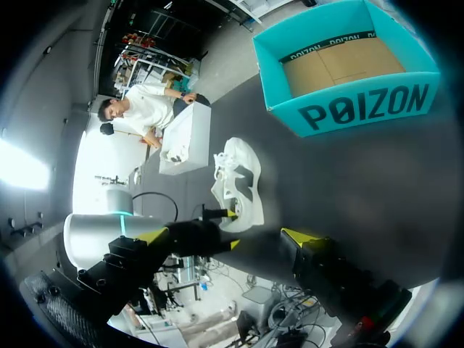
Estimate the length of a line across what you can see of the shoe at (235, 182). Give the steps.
Real span ≈ 27.7 cm
Edge pixels: (233, 137), (239, 232)
Span in pixels = √((239 - 233)² + (232 - 137)²) = 95 px
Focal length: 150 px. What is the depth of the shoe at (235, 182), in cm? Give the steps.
Distance from the camera = focal length × real span / span in pixels = 150 × 27.7 / 95 = 43.7 cm
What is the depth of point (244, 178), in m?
0.405
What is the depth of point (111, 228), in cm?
18.2
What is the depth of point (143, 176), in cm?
165.7
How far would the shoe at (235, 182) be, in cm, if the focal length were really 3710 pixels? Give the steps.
Distance from the camera = focal length × real span / span in pixels = 3710 × 27.7 / 95 = 1081.8 cm
